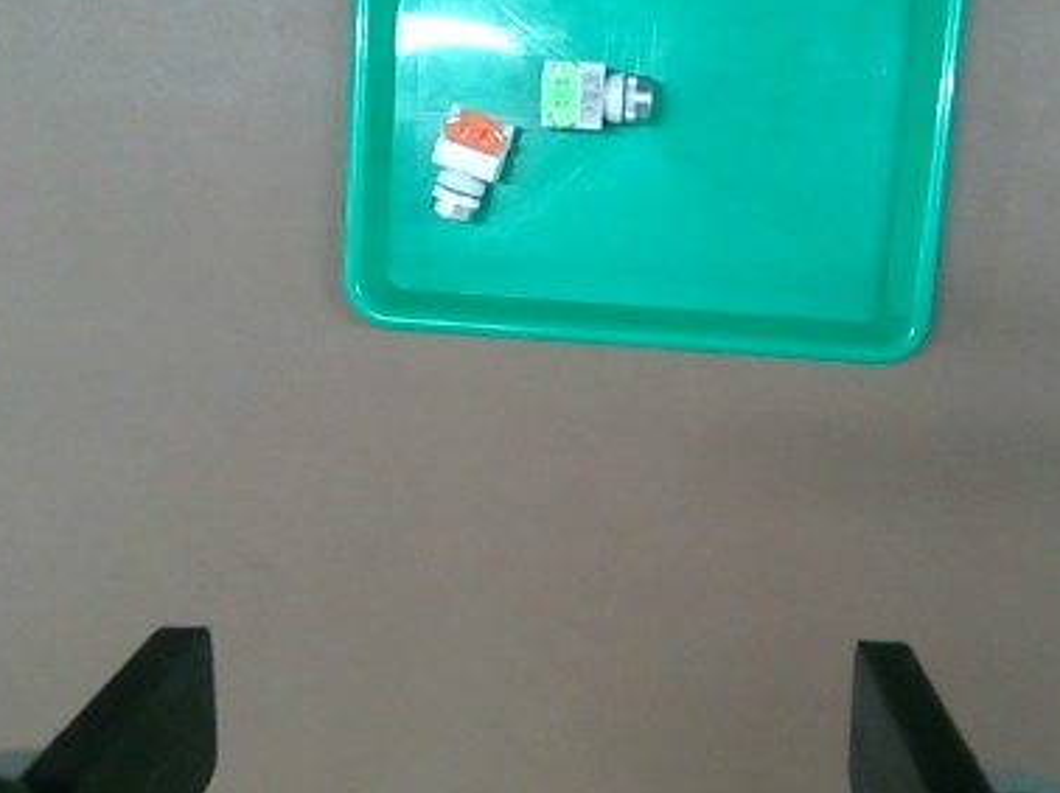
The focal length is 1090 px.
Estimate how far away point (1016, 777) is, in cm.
67.9
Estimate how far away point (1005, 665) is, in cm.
67.3
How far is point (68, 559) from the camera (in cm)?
67.6
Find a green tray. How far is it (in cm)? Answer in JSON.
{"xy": [820, 169], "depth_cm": 63.4}
